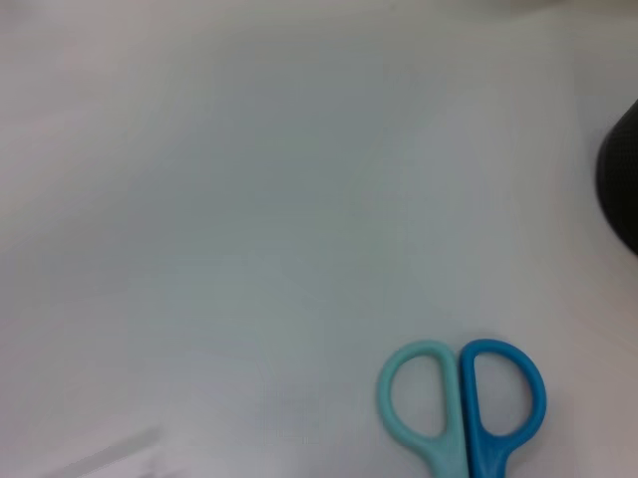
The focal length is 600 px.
* **the point at (69, 413) distance from lens:** 18.9 centimeters
* **camera depth of the point at (323, 198):** 22.2 centimeters
* **distance camera to the point at (263, 111):** 23.5 centimeters
